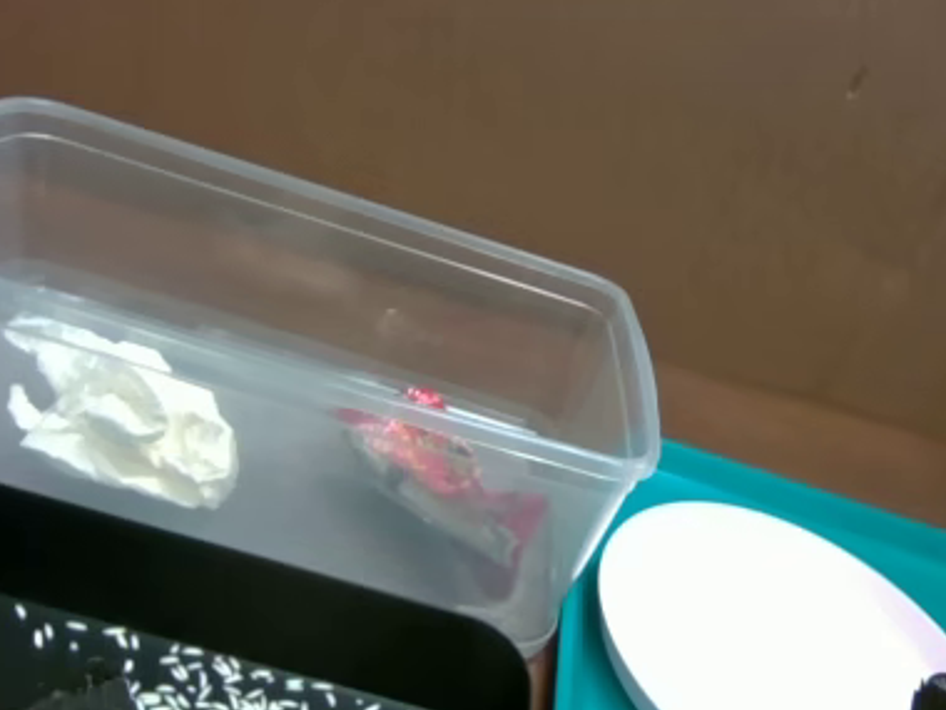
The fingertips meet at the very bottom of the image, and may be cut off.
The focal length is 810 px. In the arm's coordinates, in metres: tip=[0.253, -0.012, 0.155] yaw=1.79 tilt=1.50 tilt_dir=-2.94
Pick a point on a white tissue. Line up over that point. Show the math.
White tissue: pixel (133, 429)
Going straight down, the gripper lands: below the image
Gap right in the image ≈ -0.107 m
Gap up in the image ≈ 0.169 m
Image right, in the arm's axes = (cos(yaw), sin(yaw)) = (cos(1.79), sin(1.79)) = (-0.217, 0.976)
Image up, in the arm's axes = (-sin(yaw), cos(yaw)) = (-0.976, -0.217)
Move = gap right × image right + gap up × image up = -0.107 × (-0.217, 0.976) + 0.169 × (-0.976, -0.217) = (-0.142, -0.141) m
New position = tip + move = (0.253, -0.012) + (-0.142, -0.141) = (0.111, -0.153) m
Length of the move = √((-0.142)² + (-0.141)²) = 0.200 m
Lined up to begin with (within 0.02 m)? 0.200 ≥ 0.02, so no
